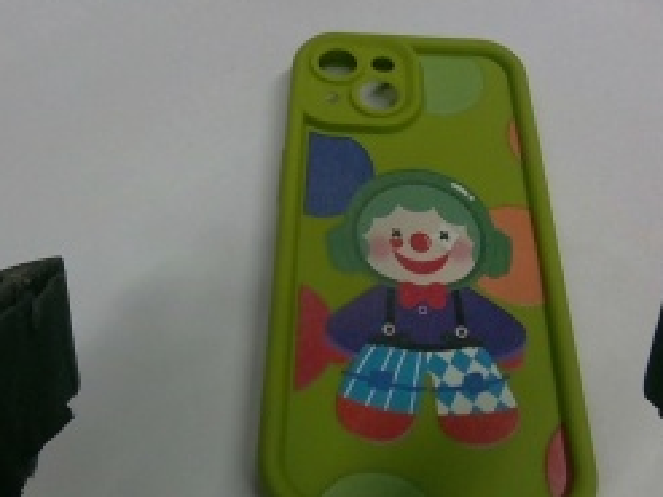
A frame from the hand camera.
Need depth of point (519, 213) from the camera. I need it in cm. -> I'd say 16.4 cm.
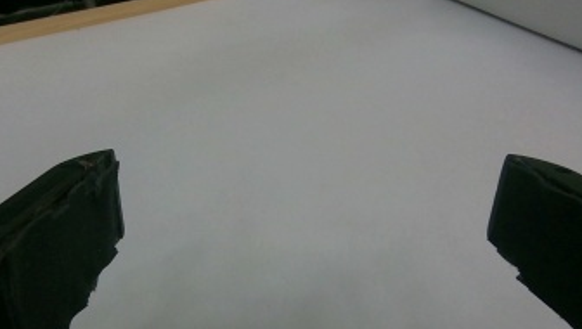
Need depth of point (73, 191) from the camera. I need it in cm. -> I'd say 7.0 cm.
